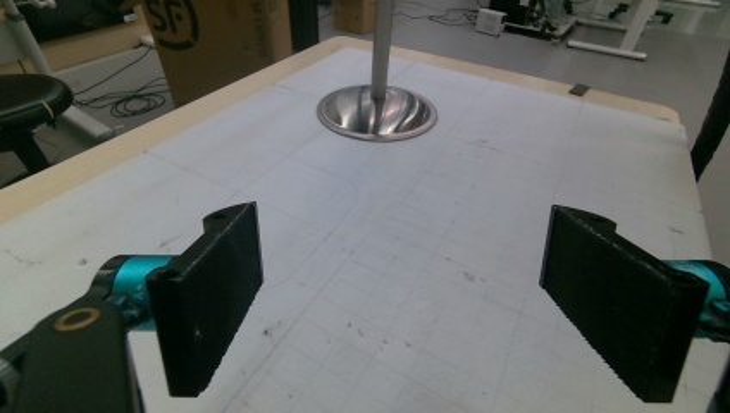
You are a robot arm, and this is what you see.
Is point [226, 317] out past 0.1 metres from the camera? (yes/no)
no
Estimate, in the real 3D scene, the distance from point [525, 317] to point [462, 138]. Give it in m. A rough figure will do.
Approximately 0.23 metres.
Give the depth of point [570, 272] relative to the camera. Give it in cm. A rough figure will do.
It's about 9 centimetres away.
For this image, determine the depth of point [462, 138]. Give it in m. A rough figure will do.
It's roughly 0.43 metres from the lens.
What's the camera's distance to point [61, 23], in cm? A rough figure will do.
204 centimetres, roughly.
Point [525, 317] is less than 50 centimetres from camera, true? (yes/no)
yes
